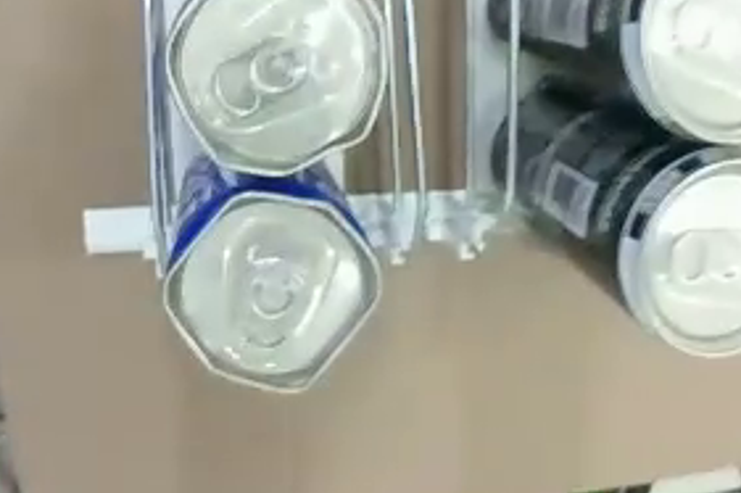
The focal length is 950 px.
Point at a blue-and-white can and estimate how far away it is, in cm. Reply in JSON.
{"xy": [270, 283], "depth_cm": 22.9}
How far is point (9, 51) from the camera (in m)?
0.35
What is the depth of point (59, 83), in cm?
35.0
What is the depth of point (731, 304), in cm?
23.4
